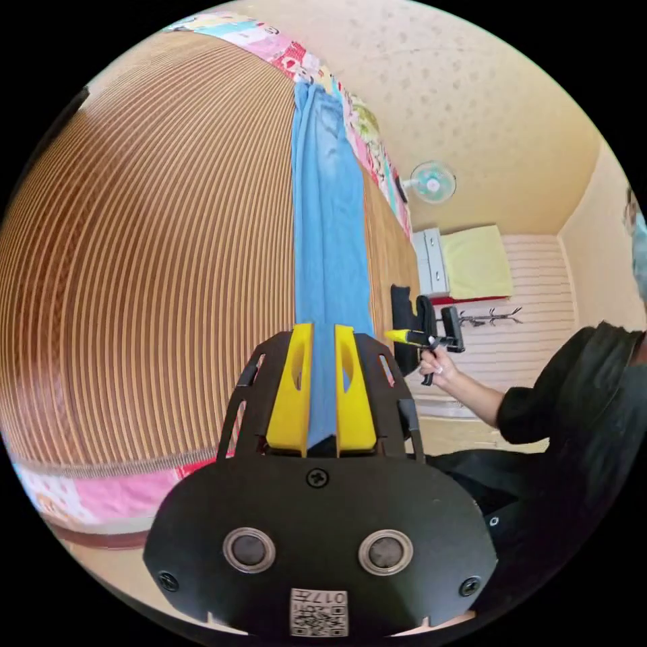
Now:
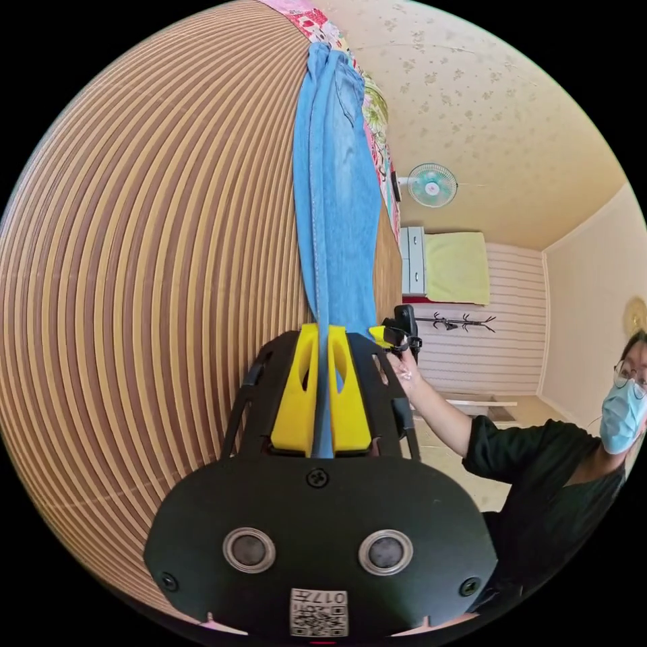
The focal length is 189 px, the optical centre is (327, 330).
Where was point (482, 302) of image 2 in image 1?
[505, 294]
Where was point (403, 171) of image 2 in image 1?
[405, 174]
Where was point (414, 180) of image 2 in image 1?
[416, 181]
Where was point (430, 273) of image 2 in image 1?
[451, 272]
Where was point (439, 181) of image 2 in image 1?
[438, 177]
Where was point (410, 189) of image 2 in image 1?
[415, 190]
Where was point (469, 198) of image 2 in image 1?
[474, 191]
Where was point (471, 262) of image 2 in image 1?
[489, 256]
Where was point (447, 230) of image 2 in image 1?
[461, 228]
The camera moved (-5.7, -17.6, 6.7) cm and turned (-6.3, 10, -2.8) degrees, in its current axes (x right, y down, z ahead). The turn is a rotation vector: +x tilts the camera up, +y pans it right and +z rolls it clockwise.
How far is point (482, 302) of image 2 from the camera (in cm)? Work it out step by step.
Match in image 1: (505, 294)
Lens distortion: too large to triangulate
Depth by eye ≈ 184.3 cm
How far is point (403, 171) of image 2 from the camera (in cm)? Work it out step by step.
Match in image 1: (405, 174)
Lens distortion: too large to triangulate
Depth by eye ≈ 109.1 cm
